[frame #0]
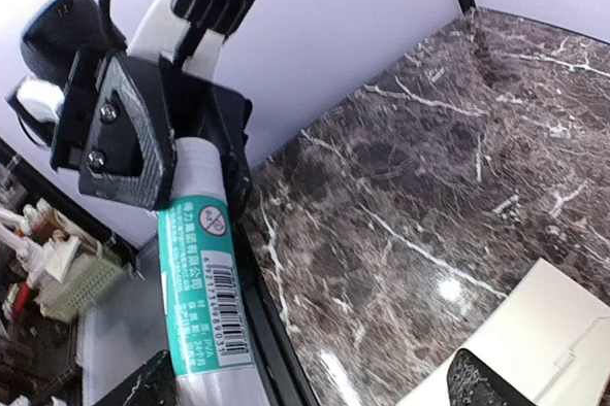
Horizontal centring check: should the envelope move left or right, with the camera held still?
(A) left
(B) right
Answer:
(A)
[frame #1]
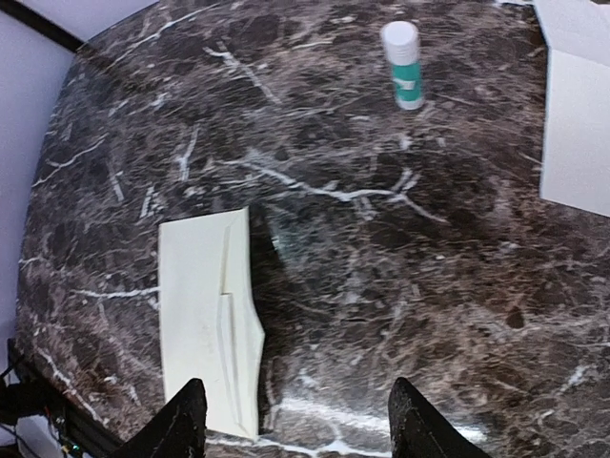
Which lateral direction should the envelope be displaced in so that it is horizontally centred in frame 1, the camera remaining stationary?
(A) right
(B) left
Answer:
(A)
